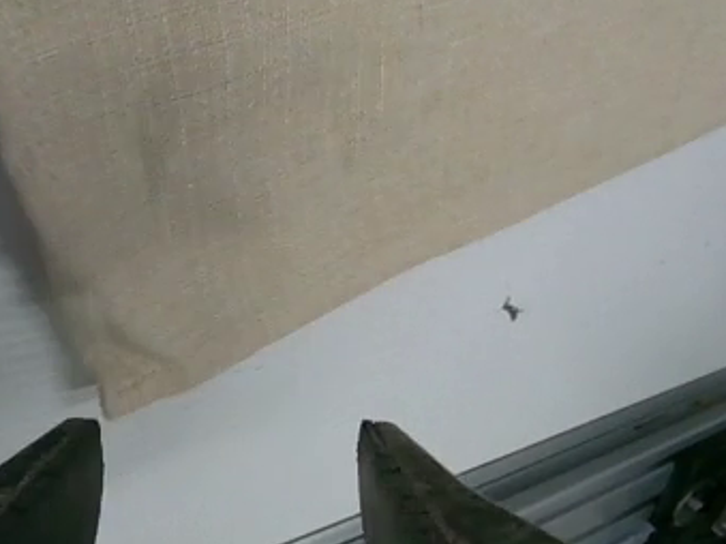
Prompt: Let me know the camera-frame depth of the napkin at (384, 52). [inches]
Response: Approximately 7.7 in.

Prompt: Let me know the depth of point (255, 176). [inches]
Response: Approximately 7.4 in.

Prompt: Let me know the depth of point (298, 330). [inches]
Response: Approximately 8.7 in.

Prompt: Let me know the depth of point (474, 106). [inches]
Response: Approximately 8.8 in.

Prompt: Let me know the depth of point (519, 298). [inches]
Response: Approximately 11.2 in.

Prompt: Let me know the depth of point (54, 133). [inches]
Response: Approximately 6.0 in.

